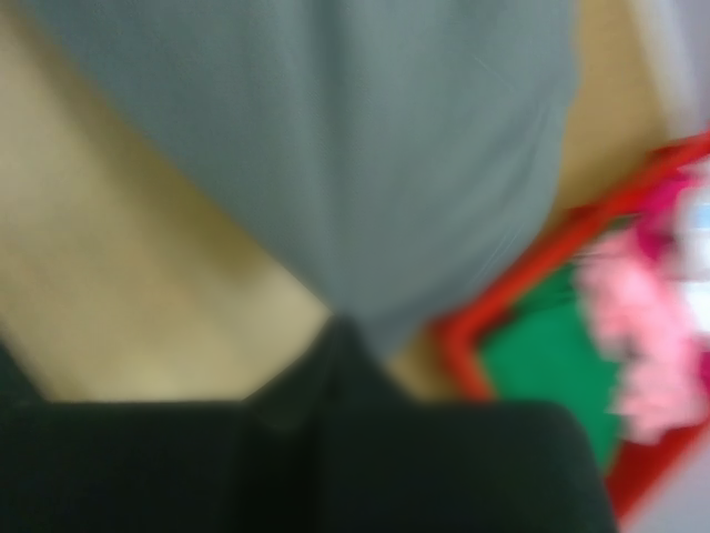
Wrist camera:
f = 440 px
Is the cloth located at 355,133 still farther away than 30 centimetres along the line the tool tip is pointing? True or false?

false

